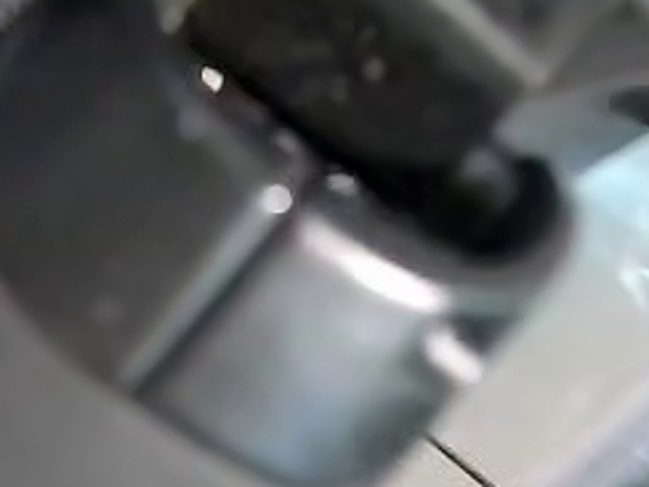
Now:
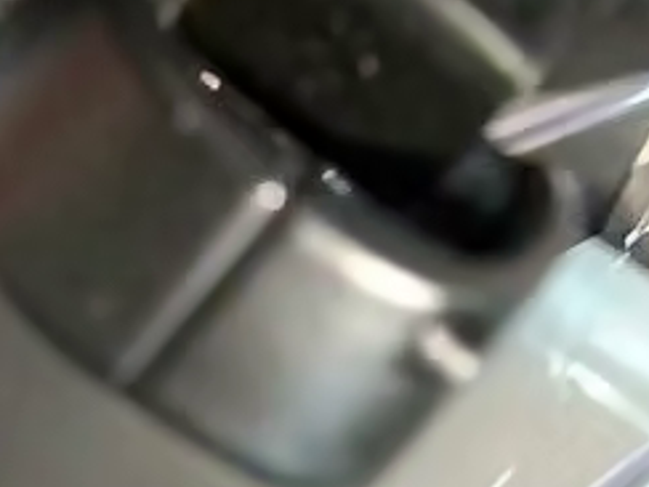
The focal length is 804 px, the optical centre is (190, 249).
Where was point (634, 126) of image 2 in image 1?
out of view
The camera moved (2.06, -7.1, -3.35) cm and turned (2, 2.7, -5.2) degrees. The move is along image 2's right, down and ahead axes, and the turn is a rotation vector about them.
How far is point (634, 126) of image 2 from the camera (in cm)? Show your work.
Match in image 1: out of view, so can't triangulate
Estimated depth ≈ 130.8 cm
